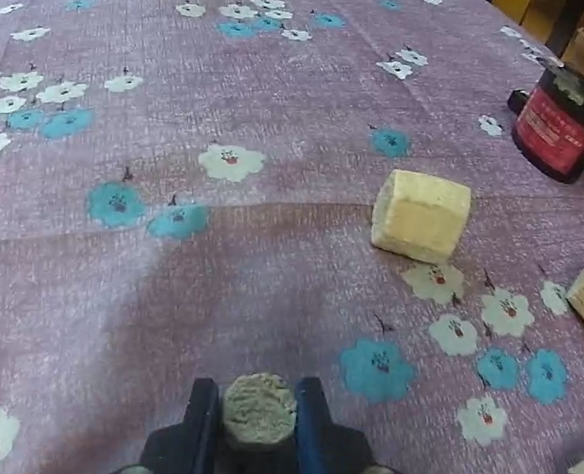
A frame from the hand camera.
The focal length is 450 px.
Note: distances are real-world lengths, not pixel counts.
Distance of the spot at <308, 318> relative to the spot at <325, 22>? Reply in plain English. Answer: 25 cm
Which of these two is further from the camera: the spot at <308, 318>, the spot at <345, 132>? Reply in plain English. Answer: I'd go with the spot at <345, 132>.
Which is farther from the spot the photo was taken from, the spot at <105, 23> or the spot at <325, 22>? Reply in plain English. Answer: The farther one is the spot at <325, 22>.
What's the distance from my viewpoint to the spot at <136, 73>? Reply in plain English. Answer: Looks like 23 cm.
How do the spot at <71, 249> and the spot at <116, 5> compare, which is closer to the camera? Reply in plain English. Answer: The spot at <71, 249> sits closer.
